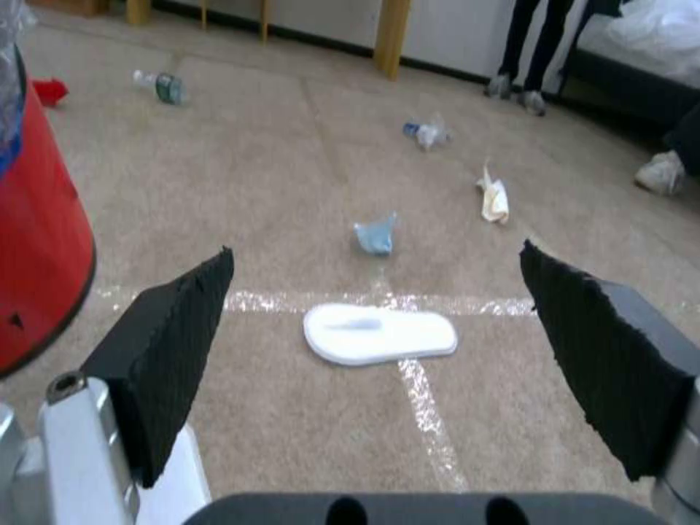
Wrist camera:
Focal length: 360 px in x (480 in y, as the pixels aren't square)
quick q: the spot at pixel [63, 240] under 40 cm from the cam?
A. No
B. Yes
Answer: B.
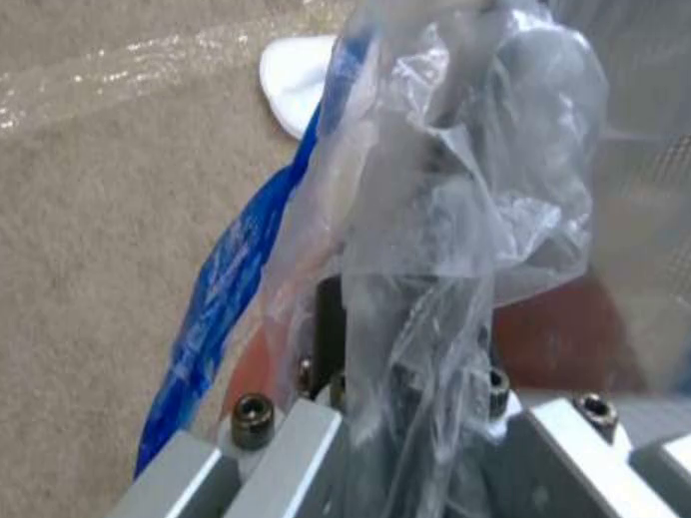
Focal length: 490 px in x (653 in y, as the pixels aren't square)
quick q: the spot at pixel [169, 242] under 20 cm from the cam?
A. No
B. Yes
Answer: A.
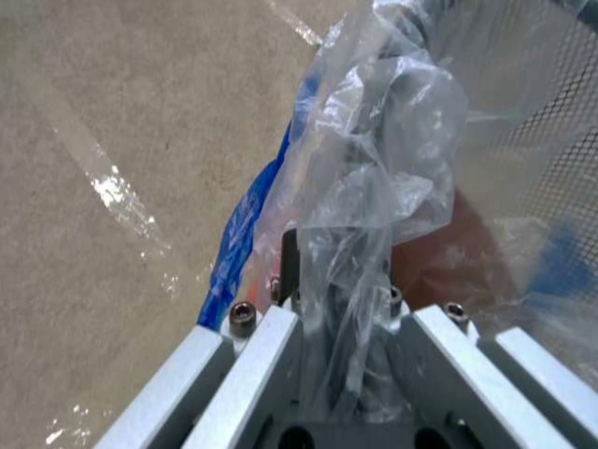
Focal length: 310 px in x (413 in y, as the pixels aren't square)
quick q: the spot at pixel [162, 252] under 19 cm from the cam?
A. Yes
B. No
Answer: B.
